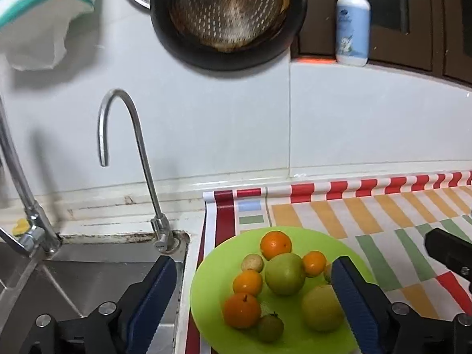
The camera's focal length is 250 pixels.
> With y measured upward from the image's bottom edge, is the y of the green apple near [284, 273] less than the y of the soap bottle near [353, 9]?
[1] no [2] yes
2
> Would a gripper starting at the left edge of the image have less or more risk of hitting the soap bottle near [353, 9] than one at the right edge?
[1] more [2] less
2
> Suppose the robot wants the soap bottle near [353, 9] to leave its view as fast as possible. Should it rotate the camera left or right?
[1] left [2] right
1
